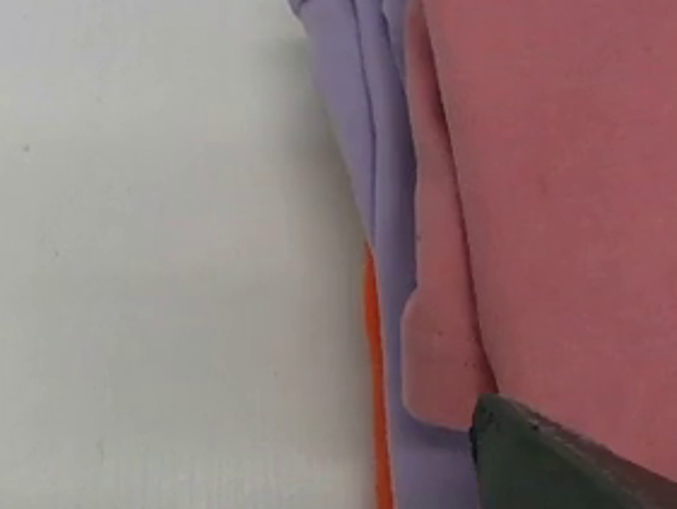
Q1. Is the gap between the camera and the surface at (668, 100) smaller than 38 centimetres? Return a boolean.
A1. True

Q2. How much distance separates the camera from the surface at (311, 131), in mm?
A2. 341 millimetres.

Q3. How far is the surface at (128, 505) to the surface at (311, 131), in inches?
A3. 5.7 inches.

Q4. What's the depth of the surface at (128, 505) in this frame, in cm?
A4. 27.9 centimetres.

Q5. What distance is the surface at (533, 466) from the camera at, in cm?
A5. 12.6 centimetres.

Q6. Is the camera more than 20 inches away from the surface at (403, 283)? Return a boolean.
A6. False

